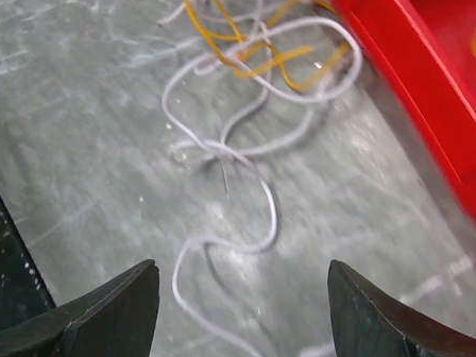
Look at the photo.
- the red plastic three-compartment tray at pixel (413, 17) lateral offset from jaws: right: 6.6 cm
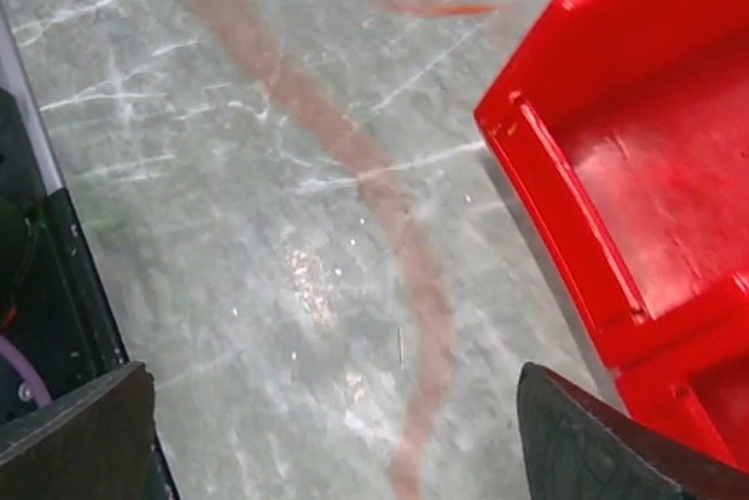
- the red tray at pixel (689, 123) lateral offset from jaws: right: 14.2 cm
